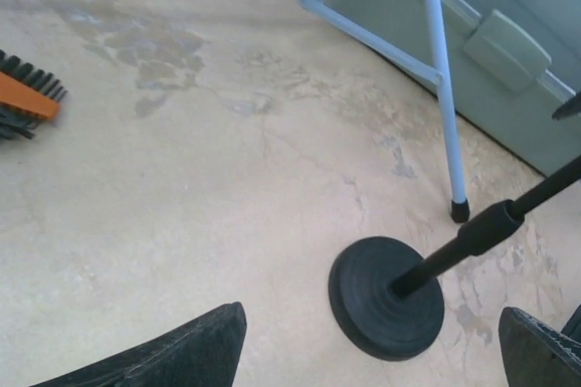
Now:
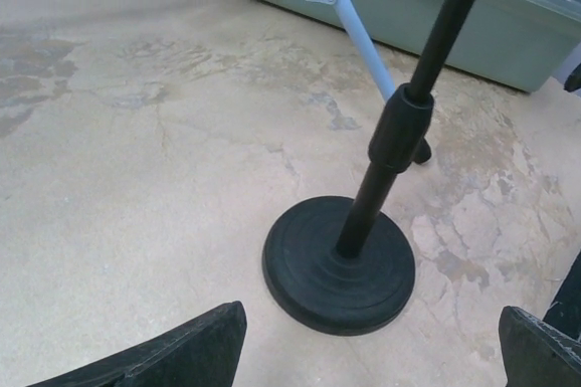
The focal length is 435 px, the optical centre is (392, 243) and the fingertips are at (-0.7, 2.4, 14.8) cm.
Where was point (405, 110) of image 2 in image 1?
[504, 220]
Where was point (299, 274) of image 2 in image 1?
[360, 301]
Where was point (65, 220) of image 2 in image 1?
[184, 206]
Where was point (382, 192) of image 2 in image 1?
[449, 263]
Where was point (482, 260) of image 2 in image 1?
[490, 320]
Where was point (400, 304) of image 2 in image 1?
[428, 344]
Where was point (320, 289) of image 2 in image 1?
[374, 318]
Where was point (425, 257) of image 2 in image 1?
[449, 307]
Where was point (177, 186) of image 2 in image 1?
[271, 196]
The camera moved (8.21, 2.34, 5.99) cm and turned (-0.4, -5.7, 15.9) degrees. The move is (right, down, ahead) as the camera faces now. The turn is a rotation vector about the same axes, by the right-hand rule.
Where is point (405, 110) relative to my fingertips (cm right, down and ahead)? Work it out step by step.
Match in image 1: (504, 220)
Lens distortion: small
Without the rotation = (504, 220) rotated by (0.4, 5.7, -15.9) degrees = (540, 179)
Parallax in x = 540 - 405 = 135 px
Pixels from centre = 540 - 392 = 148 px
Depth = (focal length * move right - pixels from centre * move ahead) / parallax = (435 * 8.21 - 148 * 5.99) / 135 = (3571.35 - 886.52) / 135 = 2684.83 / 135 = 19.9 cm
Right of the camera = (x - centre x) * depth / focal length = (405 - 392) * 19.9 / 435 = 0.6 cm
Down from the camera = (y - centre y) * depth / focal length = (110 - 243) * 19.9 / 435 = -6.1 cm
From the fingertips = (right, down, depth) - fingertips = (0.6, -6.1, 19.9) - (-0.7, 2.4, 14.8) = (1.3, -8.5, 5.1) cm
If I closed now, would that point be between the fingertips? no
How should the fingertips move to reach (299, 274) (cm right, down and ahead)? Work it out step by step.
Match in image 1: (360, 301)
Lens distortion: small
Without the rotation = (360, 301) rotated by (0.4, 5.7, -15.9) degrees = (419, 298)
Parallax in x = 419 - 299 = 120 px
Pixels from centre = 419 - 392 = 27 px
Depth = (focal length * move right - pixels from centre * move ahead) / parallax = (435 * 8.21 - 27 * 5.99) / 120 = (3571.35 - 161.73) / 120 = 3409.62 / 120 = 28.4 cm
Right of the camera = (x - centre x) * depth / focal length = (299 - 392) * 28.4 / 435 = -6.1 cm
Down from the camera = (y - centre y) * depth / focal length = (274 - 243) * 28.4 / 435 = 2.0 cm
From the fingertips = (right, down, depth) - fingertips = (-6.1, 2.0, 28.4) - (-0.7, 2.4, 14.8) = (-5.4, -0.4, 13.6) cm
If I closed now, would that point be between the fingertips? no
